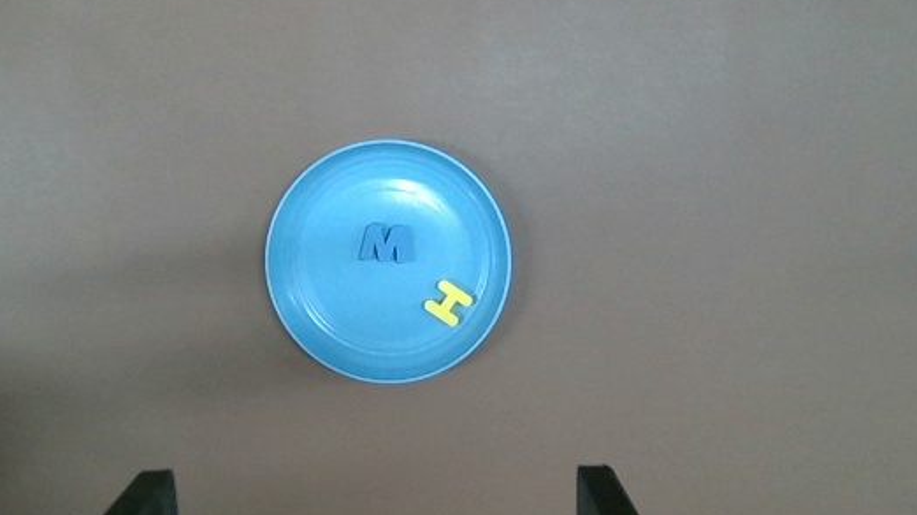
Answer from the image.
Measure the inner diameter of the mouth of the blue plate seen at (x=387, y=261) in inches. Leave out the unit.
7.3
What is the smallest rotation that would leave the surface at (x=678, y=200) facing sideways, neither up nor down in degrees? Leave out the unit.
90
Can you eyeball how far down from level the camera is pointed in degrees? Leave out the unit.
81
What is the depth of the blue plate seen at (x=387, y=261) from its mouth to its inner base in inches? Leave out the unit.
0.6
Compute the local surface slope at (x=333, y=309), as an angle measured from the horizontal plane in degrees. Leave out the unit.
4
